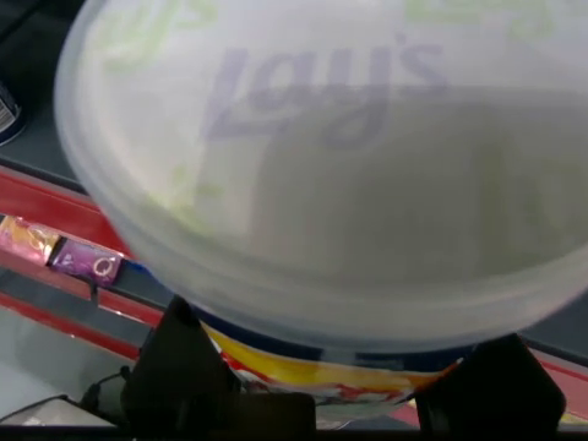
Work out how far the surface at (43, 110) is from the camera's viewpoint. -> Around 12.7 in.
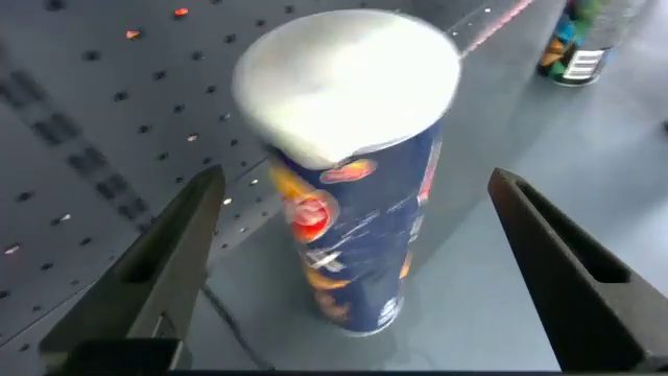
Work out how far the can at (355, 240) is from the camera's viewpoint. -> Around 5.7 in.
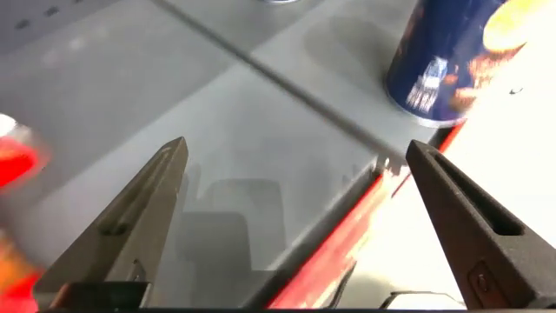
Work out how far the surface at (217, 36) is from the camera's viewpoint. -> Around 10.0 in.
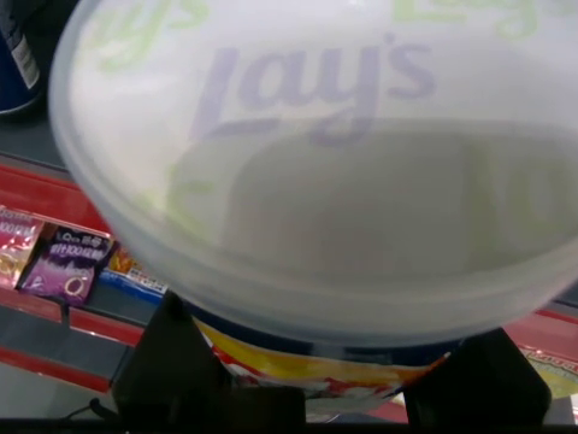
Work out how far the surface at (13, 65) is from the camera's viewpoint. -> Around 11.1 in.
